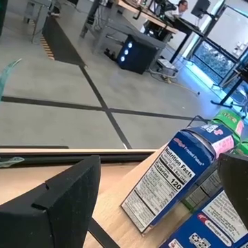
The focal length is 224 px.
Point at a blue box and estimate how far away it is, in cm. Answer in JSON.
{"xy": [171, 182], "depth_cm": 21.2}
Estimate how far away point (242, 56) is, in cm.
322.3
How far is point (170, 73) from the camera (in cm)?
302.3
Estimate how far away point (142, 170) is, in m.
0.323
